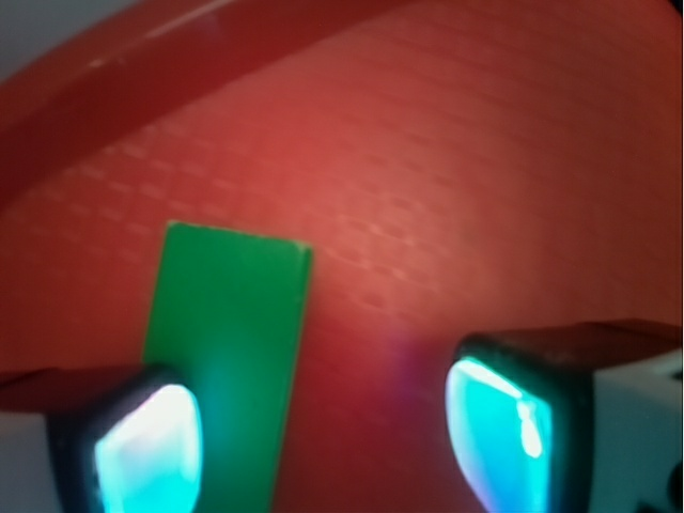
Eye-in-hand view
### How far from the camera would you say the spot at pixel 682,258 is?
9.7 cm.

